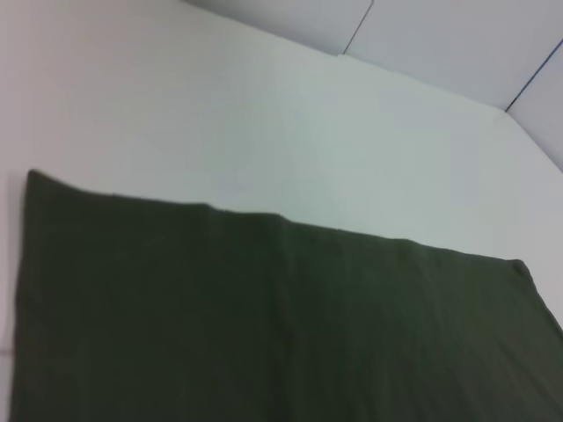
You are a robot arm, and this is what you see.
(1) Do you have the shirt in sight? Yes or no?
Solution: Yes
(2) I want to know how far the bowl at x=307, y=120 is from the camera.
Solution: Not in the image
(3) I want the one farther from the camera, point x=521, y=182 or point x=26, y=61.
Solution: Point x=521, y=182
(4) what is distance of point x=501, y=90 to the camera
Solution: 1011 mm
